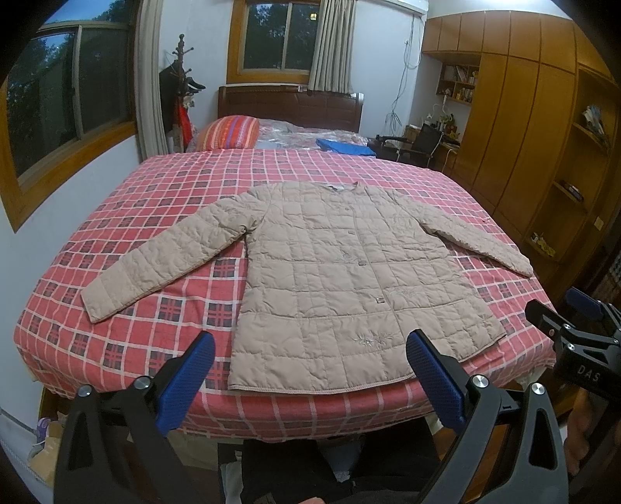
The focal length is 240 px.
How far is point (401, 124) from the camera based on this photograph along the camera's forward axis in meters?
2.723

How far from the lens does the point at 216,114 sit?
245.2 centimetres

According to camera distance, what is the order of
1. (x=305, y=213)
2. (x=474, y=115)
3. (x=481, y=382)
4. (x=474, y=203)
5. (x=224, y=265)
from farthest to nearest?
(x=474, y=115), (x=474, y=203), (x=305, y=213), (x=224, y=265), (x=481, y=382)

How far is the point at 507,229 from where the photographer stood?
4.549ft

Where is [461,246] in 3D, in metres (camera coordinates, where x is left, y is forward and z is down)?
(-0.420, 0.568, -0.047)

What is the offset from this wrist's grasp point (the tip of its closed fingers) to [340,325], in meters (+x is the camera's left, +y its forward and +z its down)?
(-0.046, 0.225, 0.061)

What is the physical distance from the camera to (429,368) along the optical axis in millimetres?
88

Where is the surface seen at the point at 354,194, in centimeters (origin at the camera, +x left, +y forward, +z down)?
(-13.0, 68.0, -20.4)

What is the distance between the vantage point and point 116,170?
1.312m

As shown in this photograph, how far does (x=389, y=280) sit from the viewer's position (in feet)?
1.431

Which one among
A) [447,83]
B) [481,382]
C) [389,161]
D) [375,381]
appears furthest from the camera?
[447,83]

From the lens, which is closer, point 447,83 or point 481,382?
point 481,382

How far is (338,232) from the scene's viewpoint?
0.532m

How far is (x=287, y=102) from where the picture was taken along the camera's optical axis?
2423 mm

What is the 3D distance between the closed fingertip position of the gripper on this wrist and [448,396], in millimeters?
83

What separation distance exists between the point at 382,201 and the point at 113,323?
731 mm

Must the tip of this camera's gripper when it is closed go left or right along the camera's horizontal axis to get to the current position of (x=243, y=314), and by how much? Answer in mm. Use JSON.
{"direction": "left", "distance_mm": 101}

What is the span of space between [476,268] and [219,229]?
640 mm

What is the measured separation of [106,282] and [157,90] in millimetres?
2161

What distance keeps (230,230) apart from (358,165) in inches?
26.51

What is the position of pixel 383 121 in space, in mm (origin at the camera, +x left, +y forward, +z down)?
(-986, 2700, -1916)

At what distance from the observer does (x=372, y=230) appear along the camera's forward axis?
55.2 cm

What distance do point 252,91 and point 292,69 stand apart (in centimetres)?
57.2

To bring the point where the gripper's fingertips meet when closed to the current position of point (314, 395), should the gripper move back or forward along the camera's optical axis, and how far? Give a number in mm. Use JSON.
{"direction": "forward", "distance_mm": 146}

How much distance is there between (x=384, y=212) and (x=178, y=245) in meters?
0.524

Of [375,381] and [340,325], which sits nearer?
[375,381]

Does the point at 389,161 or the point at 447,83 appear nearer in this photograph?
the point at 389,161
